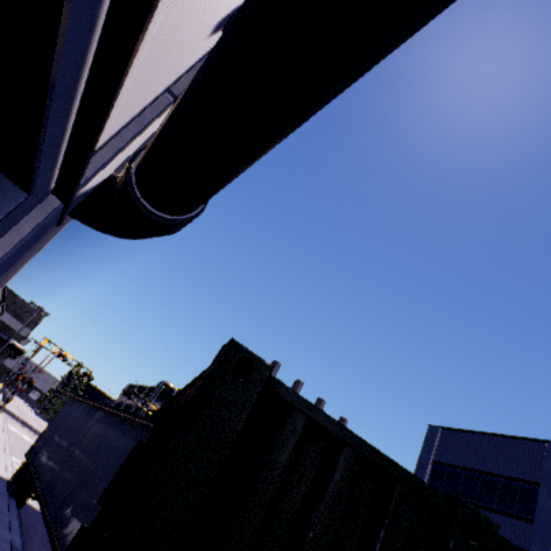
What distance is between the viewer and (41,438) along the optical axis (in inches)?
726

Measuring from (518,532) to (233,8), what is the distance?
91.2 feet

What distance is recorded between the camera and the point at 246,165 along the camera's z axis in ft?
14.3

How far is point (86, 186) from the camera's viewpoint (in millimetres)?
5966

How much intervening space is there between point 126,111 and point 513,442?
29.3 metres

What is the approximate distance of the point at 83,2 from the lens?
2.29 m

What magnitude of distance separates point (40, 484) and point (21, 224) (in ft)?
36.7

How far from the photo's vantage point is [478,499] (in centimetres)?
2683

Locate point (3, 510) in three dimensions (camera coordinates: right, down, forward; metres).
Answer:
(-8.24, 6.95, 13.77)

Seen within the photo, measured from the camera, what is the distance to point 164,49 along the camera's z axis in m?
4.56

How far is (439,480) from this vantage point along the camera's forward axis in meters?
29.4

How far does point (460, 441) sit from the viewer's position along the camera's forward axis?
98.0 feet

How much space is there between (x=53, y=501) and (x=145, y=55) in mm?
11340

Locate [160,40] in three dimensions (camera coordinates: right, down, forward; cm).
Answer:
(-117, -240, 414)

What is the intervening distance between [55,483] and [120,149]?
10.3 metres

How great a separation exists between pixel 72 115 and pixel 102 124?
311 mm

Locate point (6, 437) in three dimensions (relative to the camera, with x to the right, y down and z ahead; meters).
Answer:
(-17.79, 10.36, 29.52)

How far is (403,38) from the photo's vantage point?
265cm
